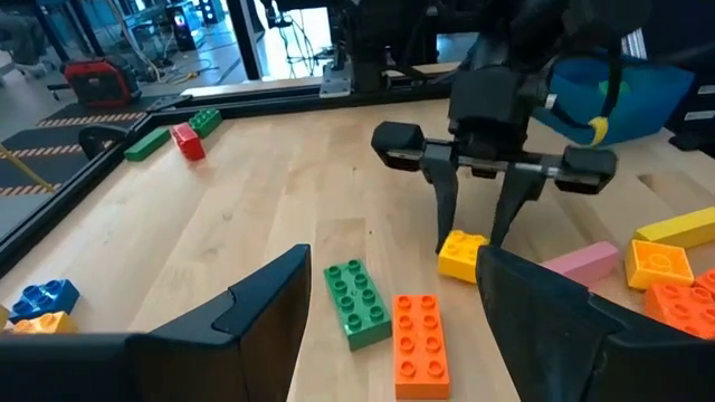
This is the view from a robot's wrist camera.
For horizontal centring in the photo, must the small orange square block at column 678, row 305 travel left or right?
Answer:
Left
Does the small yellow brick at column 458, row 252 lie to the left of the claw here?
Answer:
Nope
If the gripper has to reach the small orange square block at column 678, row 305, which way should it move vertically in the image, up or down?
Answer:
Down
